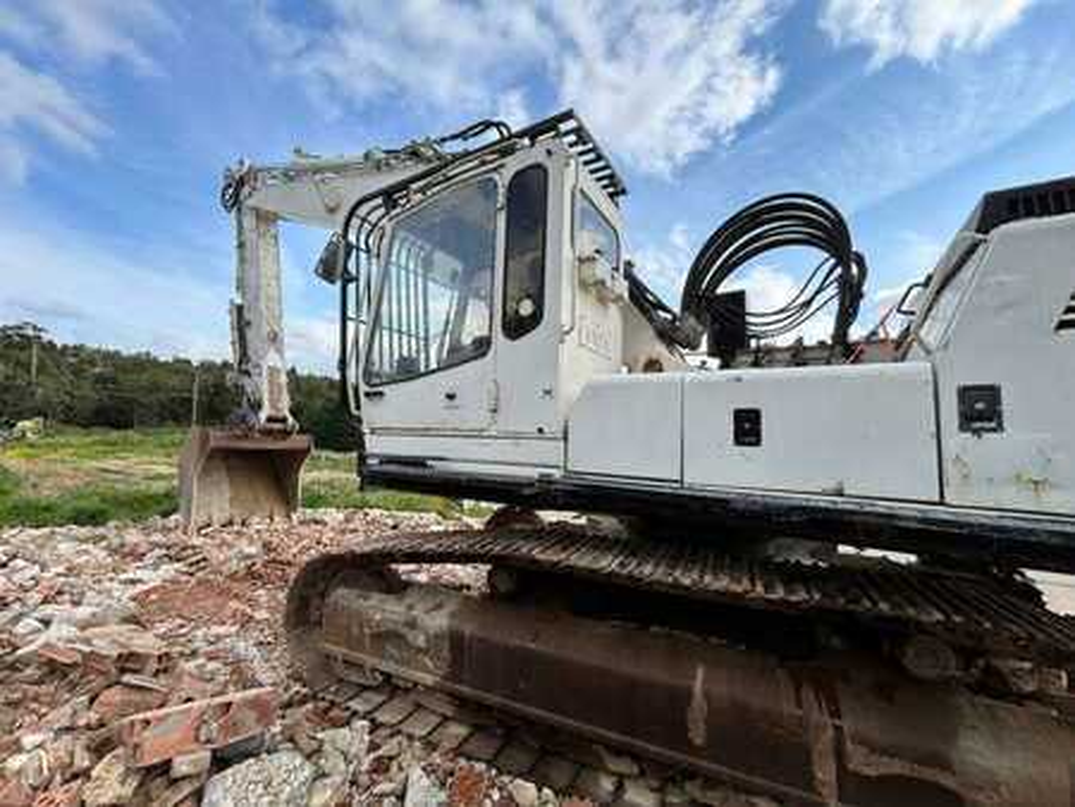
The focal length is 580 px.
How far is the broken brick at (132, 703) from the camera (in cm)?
258.4
